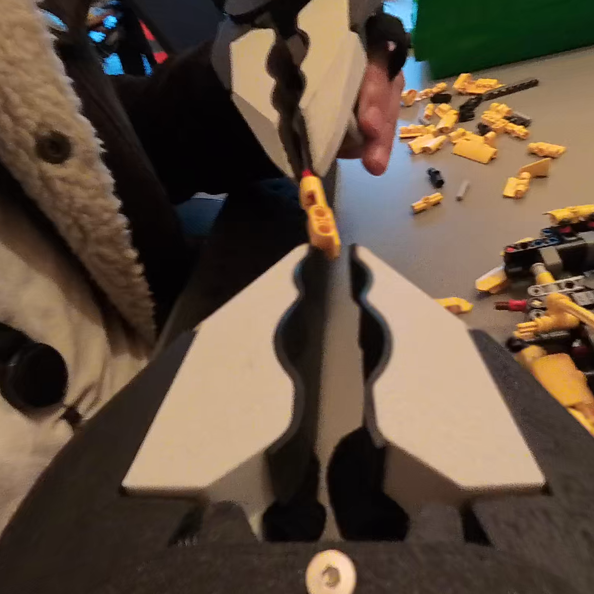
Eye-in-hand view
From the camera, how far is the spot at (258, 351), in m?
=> The spot at (258, 351) sits about 0.090 m away.
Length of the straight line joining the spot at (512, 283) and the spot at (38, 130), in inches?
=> Estimated: 10.4 in.
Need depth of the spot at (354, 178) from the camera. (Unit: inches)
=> Somewhere near 15.4 in.
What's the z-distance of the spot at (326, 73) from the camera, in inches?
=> 6.5 in or so.
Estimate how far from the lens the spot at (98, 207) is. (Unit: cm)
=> 23.1 cm.
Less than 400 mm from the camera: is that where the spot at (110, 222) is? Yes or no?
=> yes
